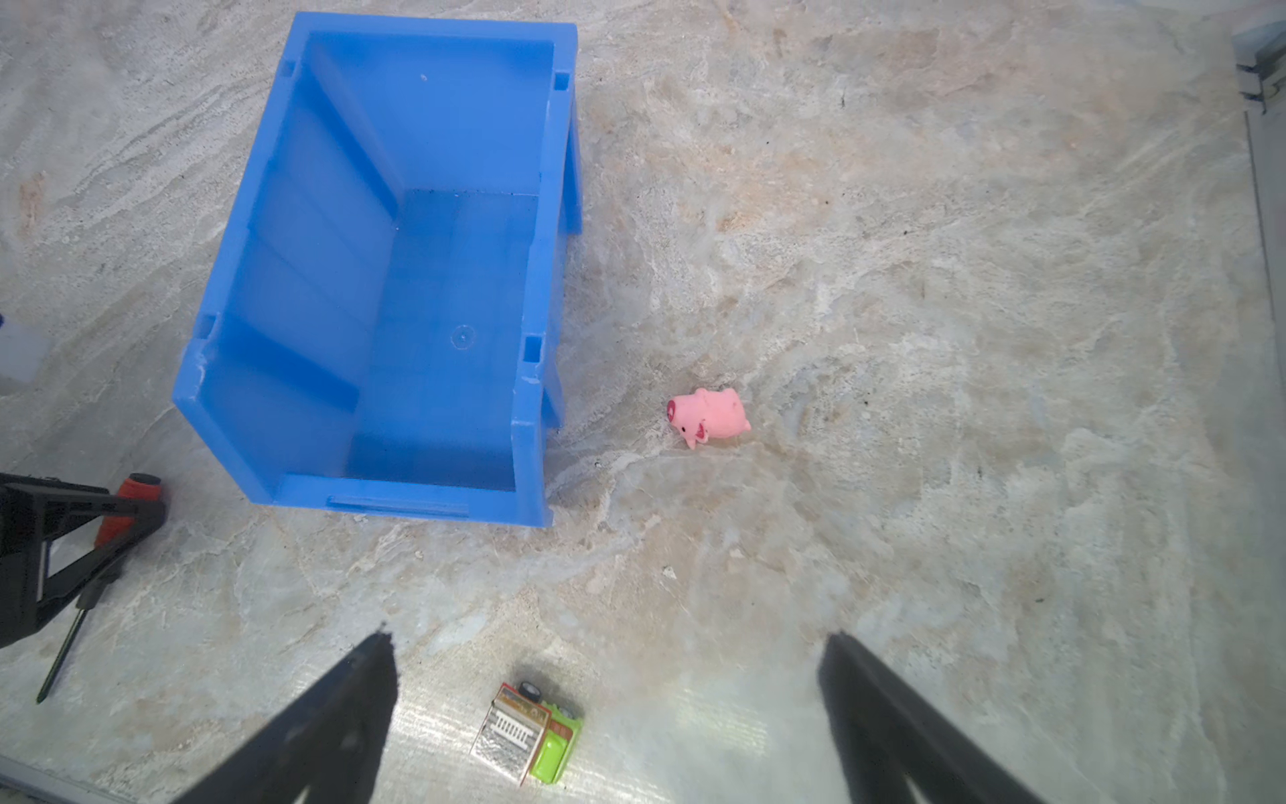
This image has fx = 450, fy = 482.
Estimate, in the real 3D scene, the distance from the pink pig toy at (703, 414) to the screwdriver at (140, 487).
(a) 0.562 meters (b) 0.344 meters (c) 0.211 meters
(b)
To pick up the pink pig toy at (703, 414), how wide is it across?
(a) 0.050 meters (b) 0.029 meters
(b)
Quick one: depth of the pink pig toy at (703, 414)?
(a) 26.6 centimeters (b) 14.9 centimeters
(a)
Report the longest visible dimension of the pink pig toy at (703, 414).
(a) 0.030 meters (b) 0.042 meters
(b)
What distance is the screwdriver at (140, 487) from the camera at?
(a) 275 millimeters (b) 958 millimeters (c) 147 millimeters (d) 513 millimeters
(a)
